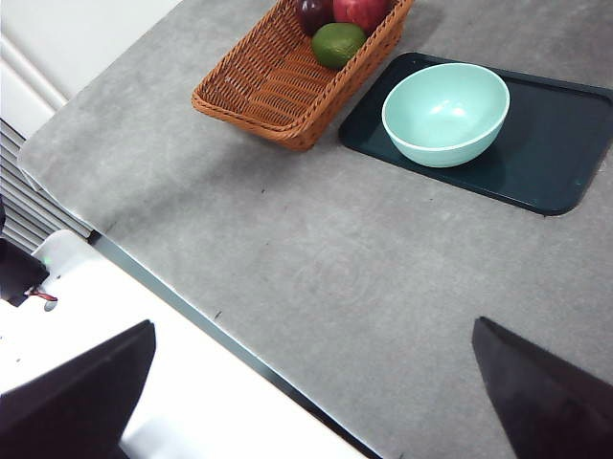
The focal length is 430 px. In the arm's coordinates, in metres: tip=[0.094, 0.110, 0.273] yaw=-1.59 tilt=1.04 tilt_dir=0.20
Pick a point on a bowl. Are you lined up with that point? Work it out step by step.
Bowl: pixel (445, 112)
Going straight down, the gripper lands: below the picture
Gap right in the picture ≈ 0.071 m
Gap up in the picture ≈ 0.338 m
Picture right, in the arm's axes = (cos(yaw), sin(yaw)) = (cos(-1.59), sin(-1.59)) = (-0.019, -1.000)
Picture up, in the arm's axes = (-sin(yaw), cos(yaw)) = (1.000, -0.019)
Move = gap right * picture right + gap up * picture up = 0.071 * (-0.019, -1.000) + 0.338 * (1.000, -0.019) = (0.337, -0.077) m
Goal = tip + move = (0.094, 0.110) + (0.337, -0.077) = (0.431, 0.033) m
Length of the move = sqrt(0.337^2 + (-0.077)^2) = 0.346 m
Lined up (within 0.02 m)? 0.346 >= 0.02, so no
